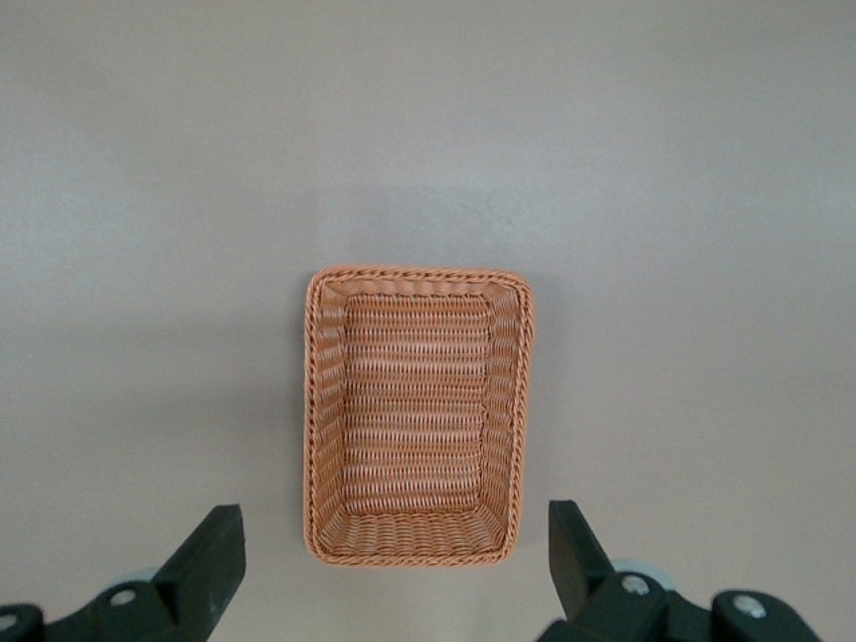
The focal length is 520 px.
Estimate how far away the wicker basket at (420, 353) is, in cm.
59.6
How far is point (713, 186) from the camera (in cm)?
60.7
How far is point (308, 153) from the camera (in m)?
0.58
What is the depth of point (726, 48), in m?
0.59
